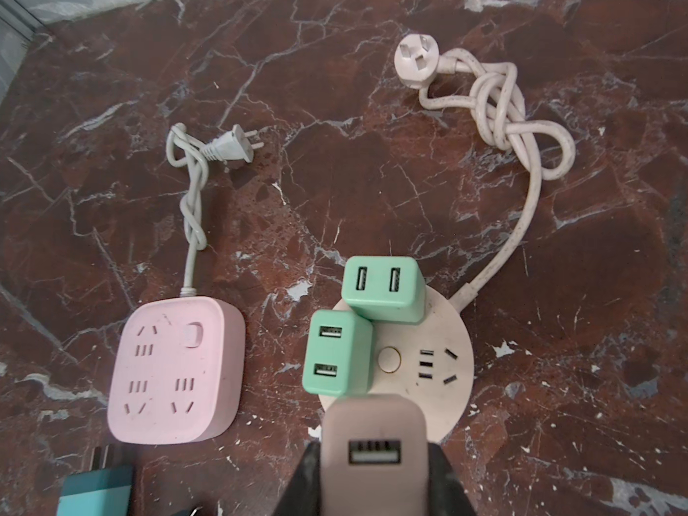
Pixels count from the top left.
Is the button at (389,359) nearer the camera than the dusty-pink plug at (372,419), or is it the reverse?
the dusty-pink plug
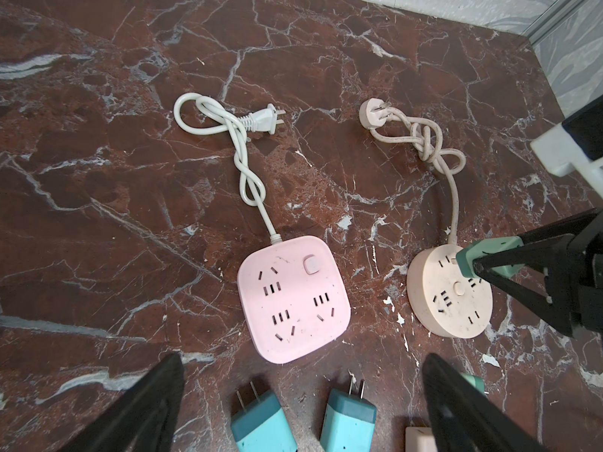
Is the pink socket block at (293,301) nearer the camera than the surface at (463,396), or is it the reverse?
the surface at (463,396)
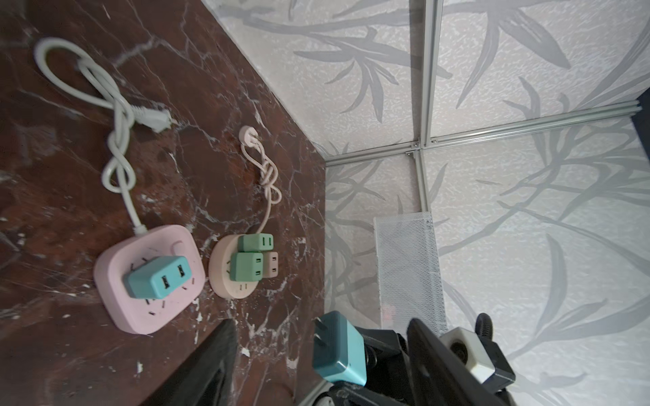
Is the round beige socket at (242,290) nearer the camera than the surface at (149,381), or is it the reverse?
the surface at (149,381)
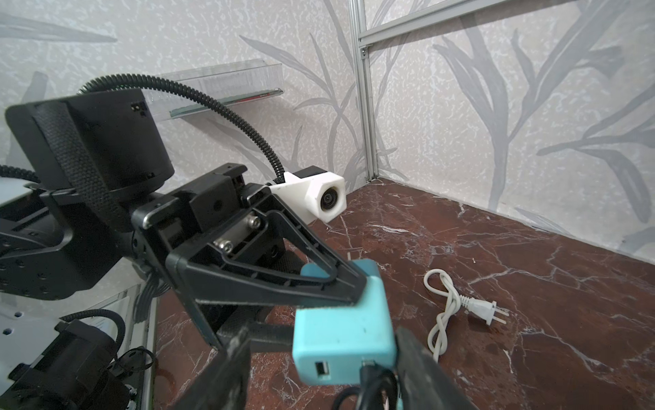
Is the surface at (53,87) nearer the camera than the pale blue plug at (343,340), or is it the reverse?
the pale blue plug at (343,340)
